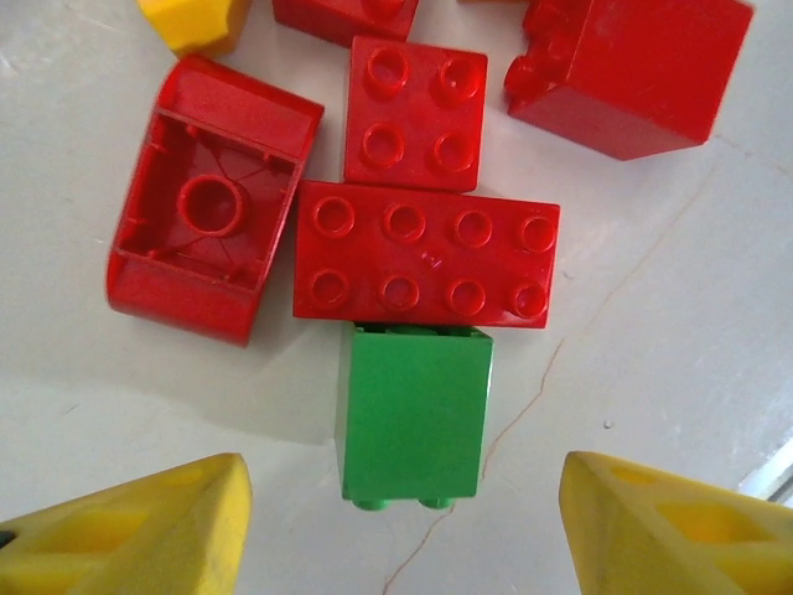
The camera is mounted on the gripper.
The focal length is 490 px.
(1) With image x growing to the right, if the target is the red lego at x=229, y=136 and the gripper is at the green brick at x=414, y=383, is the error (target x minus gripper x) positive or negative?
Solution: negative
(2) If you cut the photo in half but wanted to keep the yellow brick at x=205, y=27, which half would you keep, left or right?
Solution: left
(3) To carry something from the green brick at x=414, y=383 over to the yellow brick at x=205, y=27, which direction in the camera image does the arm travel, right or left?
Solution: left
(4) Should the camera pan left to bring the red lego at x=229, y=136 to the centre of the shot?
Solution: yes
